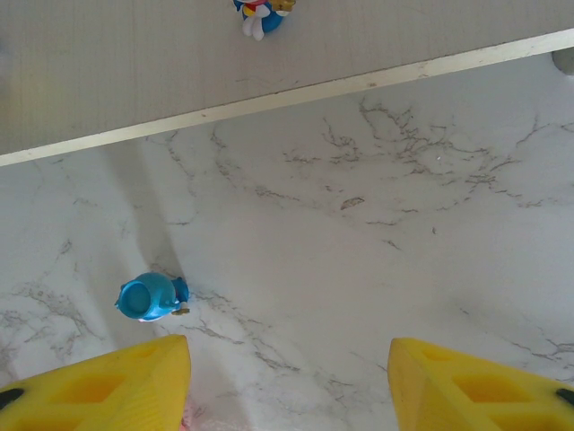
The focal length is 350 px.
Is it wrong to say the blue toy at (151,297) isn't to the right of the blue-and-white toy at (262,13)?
no
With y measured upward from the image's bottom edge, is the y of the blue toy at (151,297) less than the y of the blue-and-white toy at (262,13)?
yes
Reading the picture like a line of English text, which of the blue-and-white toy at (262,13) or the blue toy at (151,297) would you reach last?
the blue-and-white toy
